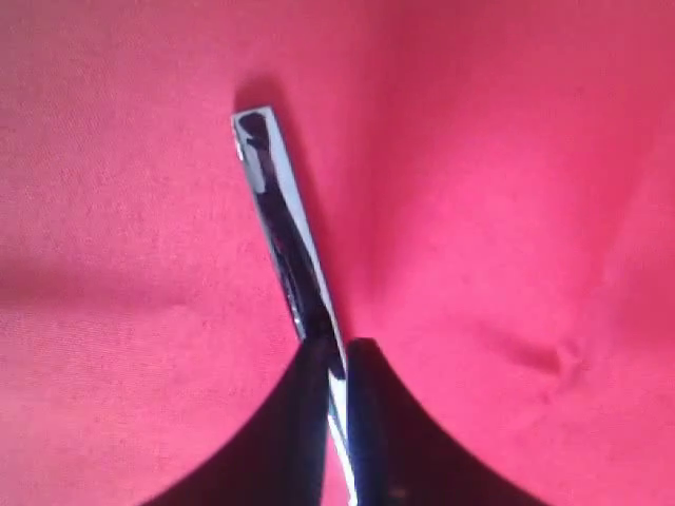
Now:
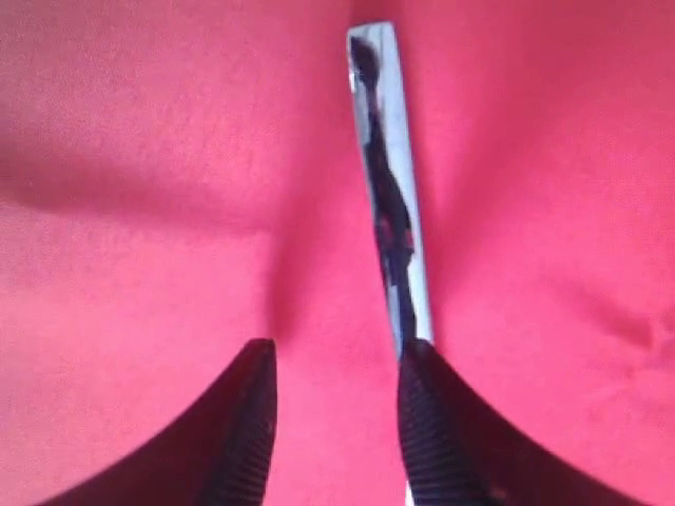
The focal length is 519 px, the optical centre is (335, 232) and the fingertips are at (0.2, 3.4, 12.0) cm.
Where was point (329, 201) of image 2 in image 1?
[241, 275]
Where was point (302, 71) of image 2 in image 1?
[195, 156]
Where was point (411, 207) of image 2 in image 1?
[315, 263]
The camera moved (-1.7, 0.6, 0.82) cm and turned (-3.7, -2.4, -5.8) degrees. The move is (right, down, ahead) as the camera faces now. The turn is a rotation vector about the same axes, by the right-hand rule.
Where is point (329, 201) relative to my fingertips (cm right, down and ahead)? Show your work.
Match in image 1: (241, 275)
Lens distortion: small
Corrected for the turn = (241, 275) rotated by (3.7, 2.4, 5.8) degrees = (261, 233)
Shift in x = 261 − 329 = -68 px
Pixels from centre = 261 − 335 = -74 px
Depth = (focal length × move right − pixels from centre × move ahead) / shift = (519 × (-1.7) − (-74) × 0.82) / (-68) = (-882.3 − (-60.68)) / (-68) = -821.62 / (-68) = 12.1 cm
Right of the camera = (x − centre x) × depth / focal length = (329 − 335) × 12.1 / 519 = -0.1 cm
Down from the camera = (y − centre y) × depth / focal length = (201 − 232) × 12.1 / 519 = -0.7 cm
From the fingertips = (right, down, depth) − fingertips = (-0.1, -0.7, 12.1) − (0.2, 3.4, 12.0) = (-0.3, -4.1, 0.1) cm
Would the fingertips close on that exact spot? no
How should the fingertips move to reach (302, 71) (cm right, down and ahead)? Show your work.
Match in image 1: (195, 156)
Lens distortion: small
Corrected for the turn = (195, 156) rotated by (3.7, 2.4, 5.8) degrees = (227, 110)
Shift in x = 227 − 302 = -75 px
Pixels from centre = 227 − 335 = -108 px
Depth = (focal length × move right − pixels from centre × move ahead) / shift = (519 × (-1.7) − (-108) × 0.82) / (-75) = (-882.3 − (-88.56)) / (-75) = -793.74 / (-75) = 10.6 cm
Right of the camera = (x − centre x) × depth / focal length = (302 − 335) × 10.6 / 519 = -0.7 cm
Down from the camera = (y − centre y) × depth / focal length = (71 − 232) × 10.6 / 519 = -3.3 cm
From the fingertips = (right, down, depth) − fingertips = (-0.7, -3.3, 10.6) − (0.2, 3.4, 12.0) = (-0.9, -6.7, -1.4) cm
Would the fingertips close on that exact spot? no
